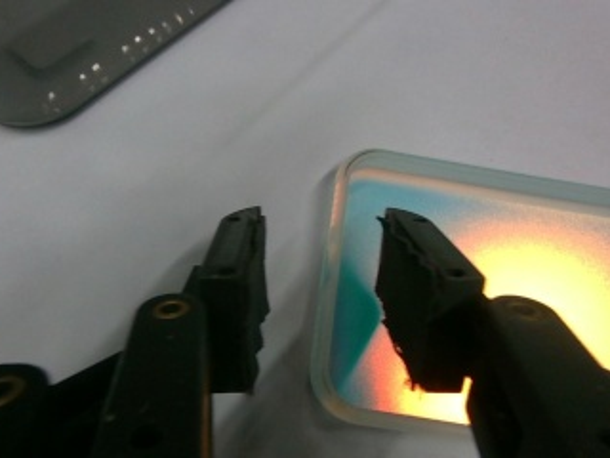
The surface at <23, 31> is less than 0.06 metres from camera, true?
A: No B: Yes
A: No
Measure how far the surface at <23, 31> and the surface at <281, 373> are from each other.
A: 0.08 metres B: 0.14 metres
B: 0.14 metres
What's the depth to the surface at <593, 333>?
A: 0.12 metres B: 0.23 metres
A: 0.12 metres
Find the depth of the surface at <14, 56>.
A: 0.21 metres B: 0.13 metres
B: 0.13 metres
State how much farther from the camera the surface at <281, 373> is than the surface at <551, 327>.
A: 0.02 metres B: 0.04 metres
B: 0.04 metres
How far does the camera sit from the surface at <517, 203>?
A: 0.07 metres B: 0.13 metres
B: 0.13 metres
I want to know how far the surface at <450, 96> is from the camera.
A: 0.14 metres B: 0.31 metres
A: 0.14 metres
